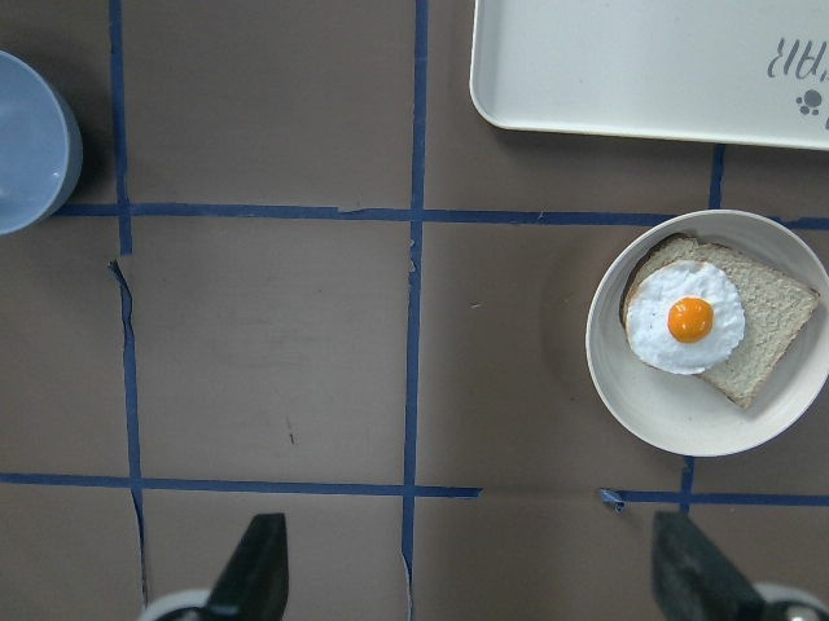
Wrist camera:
Question: how far away is the bread from the camera in this shot
Roughly is fine.
Answer: 475 mm

Question: Give your best guess for how wide the egg is. Roughly is fine.
Answer: 93 mm

Question: Work out how far the egg is from the camera's viewpoint. Roughly is fine.
Answer: 465 mm

